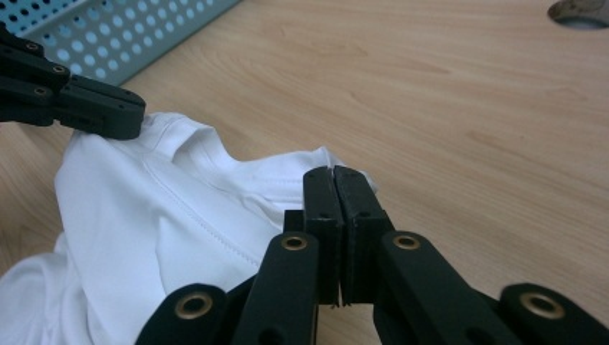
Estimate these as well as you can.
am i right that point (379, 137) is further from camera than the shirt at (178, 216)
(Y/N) Y
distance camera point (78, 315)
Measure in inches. It's roughly 6in from the lens.
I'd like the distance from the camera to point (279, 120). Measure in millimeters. Approximately 247mm.
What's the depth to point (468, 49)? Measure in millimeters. About 246mm from the camera.
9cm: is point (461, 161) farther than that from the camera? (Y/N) Y
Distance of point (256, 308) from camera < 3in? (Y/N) Y
